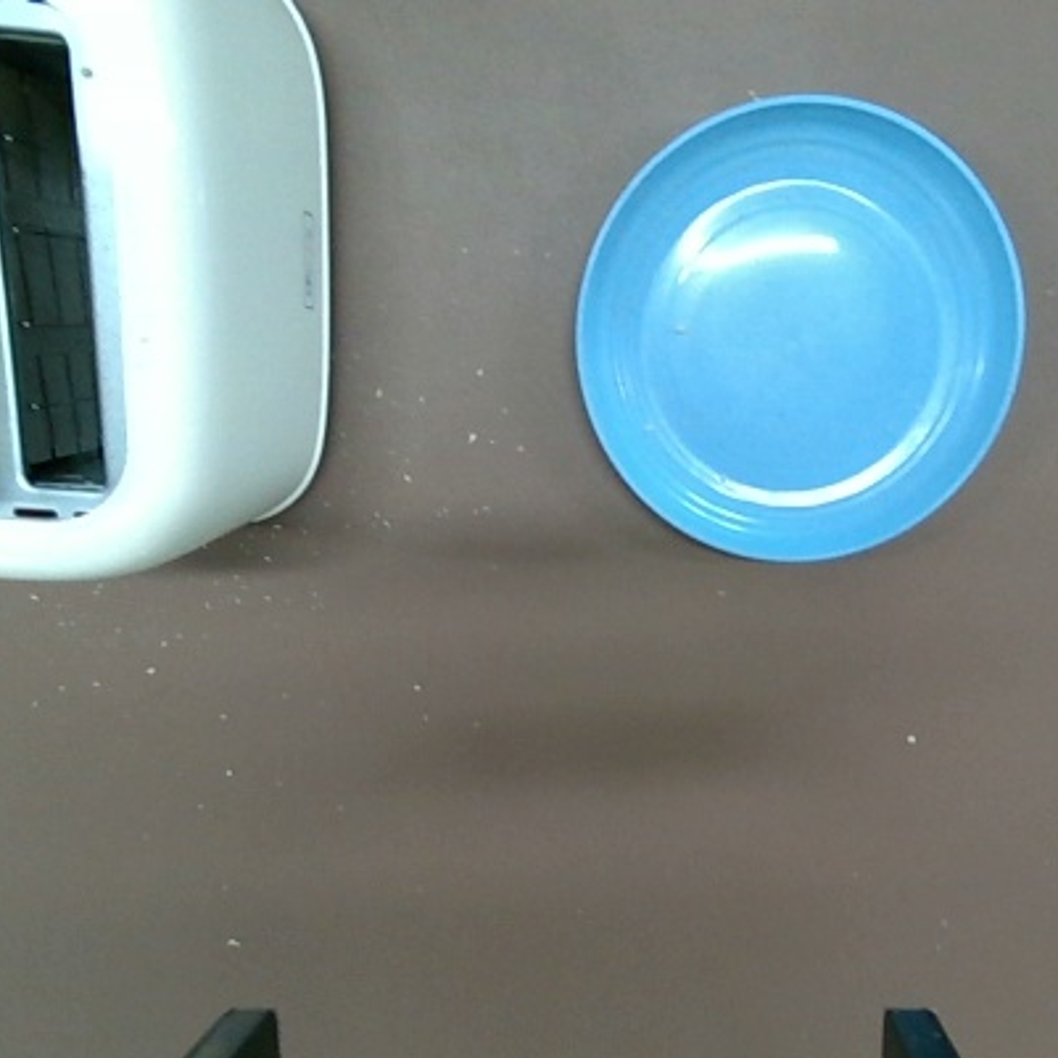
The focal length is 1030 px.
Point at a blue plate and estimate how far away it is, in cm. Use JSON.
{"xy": [803, 304], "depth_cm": 46.2}
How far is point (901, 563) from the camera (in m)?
0.508
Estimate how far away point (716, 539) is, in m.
0.475
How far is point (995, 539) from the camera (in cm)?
50.6
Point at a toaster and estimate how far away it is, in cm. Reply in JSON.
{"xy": [127, 146], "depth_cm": 29.3}
